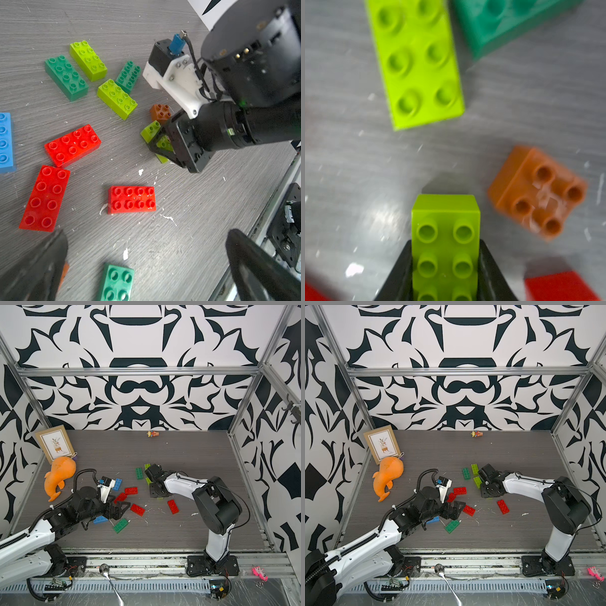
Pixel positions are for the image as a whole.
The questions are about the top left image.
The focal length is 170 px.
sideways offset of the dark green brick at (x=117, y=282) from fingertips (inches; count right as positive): -1
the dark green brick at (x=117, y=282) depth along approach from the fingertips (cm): 4
